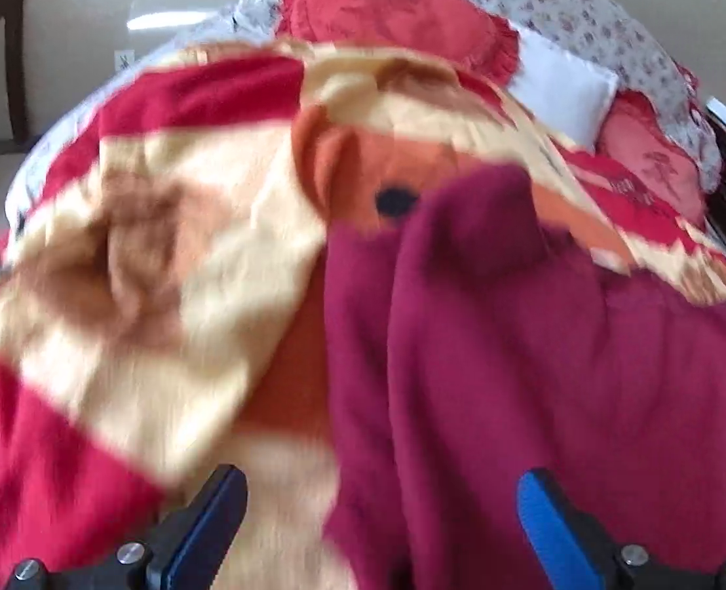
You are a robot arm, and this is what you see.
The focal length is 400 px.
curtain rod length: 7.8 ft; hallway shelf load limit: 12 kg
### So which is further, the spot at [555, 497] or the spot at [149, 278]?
That's the spot at [149, 278].

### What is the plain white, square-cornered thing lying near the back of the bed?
It is a white pillow.

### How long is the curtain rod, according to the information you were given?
The curtain rod is 7.8 ft long.

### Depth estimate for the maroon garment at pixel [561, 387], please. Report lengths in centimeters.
The camera is 17.8 centimetres from the maroon garment at pixel [561, 387].

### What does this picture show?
It shows a maroon cloth on a colourful blanket on a bed, with pillows behind it and two gripper fingers in the foreground.

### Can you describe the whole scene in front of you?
I am looking over a bed covered by a thick, blurry blanket patterned in red, cream, orange and brown, with a maroon piece of fabric lying on top of it. Behind it are coral-red pillows, a white pillow and floral-patterned bedding. The two blue-lined fingers of my gripper show at the bottom of the view.

